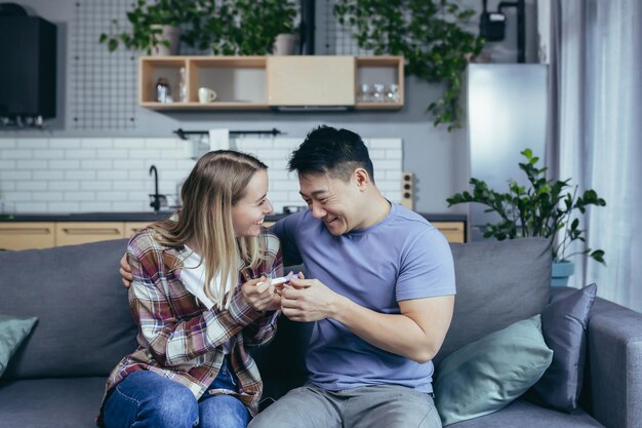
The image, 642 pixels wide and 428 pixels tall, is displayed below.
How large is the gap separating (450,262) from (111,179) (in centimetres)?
385

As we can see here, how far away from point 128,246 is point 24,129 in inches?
149

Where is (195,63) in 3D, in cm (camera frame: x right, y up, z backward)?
(-92, 111, -476)

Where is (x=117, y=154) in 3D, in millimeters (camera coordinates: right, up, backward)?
(-1570, 459, -4992)

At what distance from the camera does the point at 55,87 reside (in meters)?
5.04

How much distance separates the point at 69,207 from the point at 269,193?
156 centimetres

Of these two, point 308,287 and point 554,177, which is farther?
point 554,177

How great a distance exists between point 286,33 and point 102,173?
5.84ft

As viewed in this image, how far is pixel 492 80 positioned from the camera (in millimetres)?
4332

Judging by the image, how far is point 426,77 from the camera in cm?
495

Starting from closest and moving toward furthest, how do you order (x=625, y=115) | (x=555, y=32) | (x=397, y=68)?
(x=625, y=115) < (x=555, y=32) < (x=397, y=68)

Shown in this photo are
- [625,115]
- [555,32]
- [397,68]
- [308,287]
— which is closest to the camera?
[308,287]

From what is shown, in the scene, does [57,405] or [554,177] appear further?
[554,177]

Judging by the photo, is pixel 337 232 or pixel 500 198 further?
pixel 500 198

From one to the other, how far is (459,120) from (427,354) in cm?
341

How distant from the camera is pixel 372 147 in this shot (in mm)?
4980

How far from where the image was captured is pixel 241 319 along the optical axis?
1692 millimetres

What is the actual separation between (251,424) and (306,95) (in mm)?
3260

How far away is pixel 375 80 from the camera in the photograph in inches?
197

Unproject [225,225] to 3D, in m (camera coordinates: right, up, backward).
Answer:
(-0.27, -0.03, -1.79)

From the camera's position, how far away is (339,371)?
1756mm

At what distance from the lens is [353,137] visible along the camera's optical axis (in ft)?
5.96

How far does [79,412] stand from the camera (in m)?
1.80
